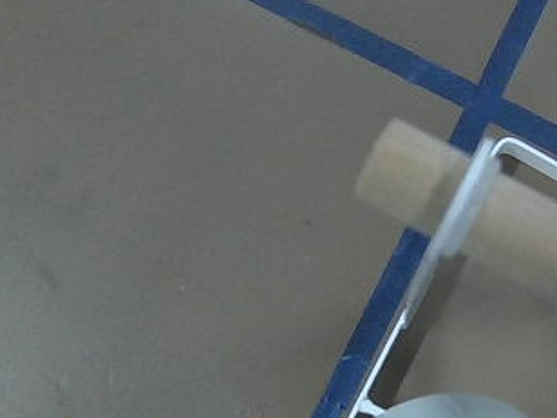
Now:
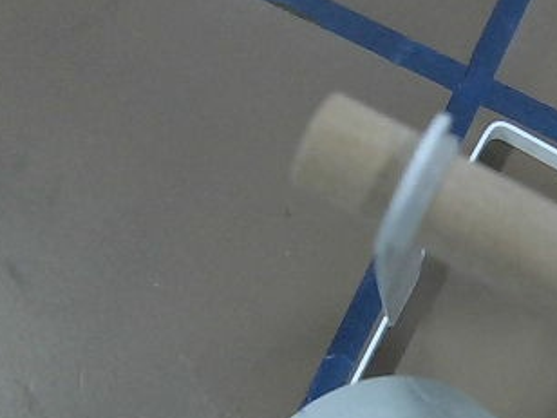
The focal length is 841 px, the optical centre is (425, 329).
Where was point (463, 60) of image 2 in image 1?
[474, 79]
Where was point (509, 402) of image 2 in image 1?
[515, 401]
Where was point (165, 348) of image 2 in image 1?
[190, 348]
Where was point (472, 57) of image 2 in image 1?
[482, 76]
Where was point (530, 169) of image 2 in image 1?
[536, 181]
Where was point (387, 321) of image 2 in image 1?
[402, 323]
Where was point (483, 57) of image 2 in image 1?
[492, 76]
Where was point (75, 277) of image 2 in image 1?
[105, 280]
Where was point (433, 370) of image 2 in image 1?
[444, 370]
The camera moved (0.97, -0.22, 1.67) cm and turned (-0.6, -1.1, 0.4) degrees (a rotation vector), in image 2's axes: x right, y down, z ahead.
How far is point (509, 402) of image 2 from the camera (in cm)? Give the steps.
Same point in image 1: (515, 401)
Lens distortion: small
Without the rotation = (515, 401) rotated by (0.6, 1.1, -0.4) degrees = (532, 392)
Disparity in x = 532 - 509 = 23 px
Pixels from centre = 532 - 425 = 107 px
Depth = (focal length * move right - pixels from centre * move ahead) / disparity = (841 * 0.97 - 107 * 1.67) / 23 = (815.77 - 178.69) / 23 = 637.08 / 23 = 27.7 cm
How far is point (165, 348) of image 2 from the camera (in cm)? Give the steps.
Same point in image 1: (190, 348)
Lens distortion: small
Without the rotation = (190, 348) rotated by (0.6, 1.1, -0.4) degrees = (207, 341)
Disparity in x = 207 - 165 = 42 px
Pixels from centre = 207 - 425 = -218 px
Depth = (focal length * move right - pixels from centre * move ahead) / disparity = (841 * 0.97 - (-218) * 1.67) / 42 = (815.77 - (-364.06)) / 42 = 1179.83 / 42 = 28.1 cm
